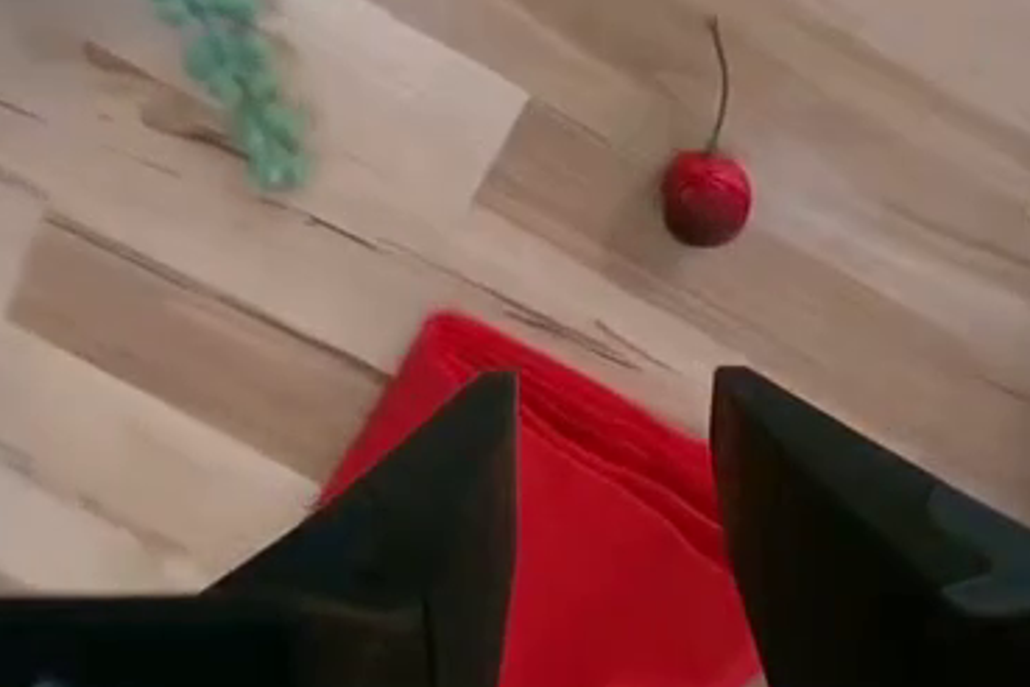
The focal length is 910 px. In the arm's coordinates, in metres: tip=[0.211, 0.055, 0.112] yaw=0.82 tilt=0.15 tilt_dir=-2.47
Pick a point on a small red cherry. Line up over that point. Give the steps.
Small red cherry: pixel (707, 196)
Spot straight below the gripper: (659, 168)
Error right in the picture ≈ 0.012 m
Error up in the picture ≈ -0.004 m
Picture right, in the arm's axes = (cos(yaw), sin(yaw)) = (cos(0.82), sin(0.82)) = (0.682, 0.731)
Picture up, in the arm's axes = (-sin(yaw), cos(yaw)) = (-0.731, 0.682)
Move = error right · picture right + error up · picture up = 0.012 · (0.682, 0.731) + (-0.004) · (-0.731, 0.682) = (0.011, 0.006) m
Goal = tip + move = (0.211, 0.055) + (0.011, 0.006) = (0.222, 0.061) m
Distance to move = √(0.011² + 0.006²) = 0.013 m
Already lined up (within 0.02 m)? 0.013 < 0.02, so yes
